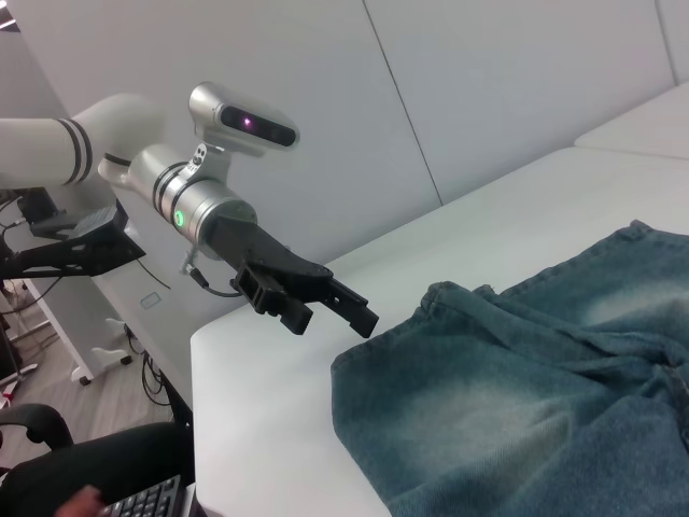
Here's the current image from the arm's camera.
A string stretched from point (x=663, y=239) to point (x=83, y=362) would measure 3.066 m.
Looking at point (x=663, y=239) and point (x=401, y=88), the one further back is point (x=401, y=88).
In this photo, of point (x=83, y=362) and point (x=297, y=276), the one closer to the camera is point (x=297, y=276).
Along the camera's viewing axis, point (x=363, y=488) is 0.434 m out.
The estimated distance from point (x=526, y=167) to point (x=647, y=129) is 0.157 m.
The distance from point (x=401, y=88) to point (x=363, y=488) is 0.576 m.
